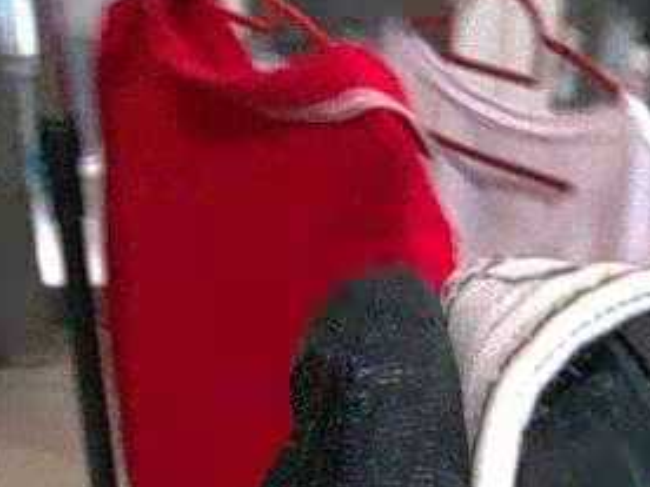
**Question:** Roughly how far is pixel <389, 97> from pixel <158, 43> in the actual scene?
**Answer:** About 175 mm

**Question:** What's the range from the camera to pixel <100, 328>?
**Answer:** About 681 mm

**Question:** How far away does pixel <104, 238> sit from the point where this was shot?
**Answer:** About 707 mm

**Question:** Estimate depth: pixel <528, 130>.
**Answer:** About 547 mm

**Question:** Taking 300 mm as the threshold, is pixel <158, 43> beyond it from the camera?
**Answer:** Yep

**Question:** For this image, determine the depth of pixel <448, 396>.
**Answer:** About 67 mm

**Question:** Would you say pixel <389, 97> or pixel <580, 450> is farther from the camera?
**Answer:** Pixel <389, 97>

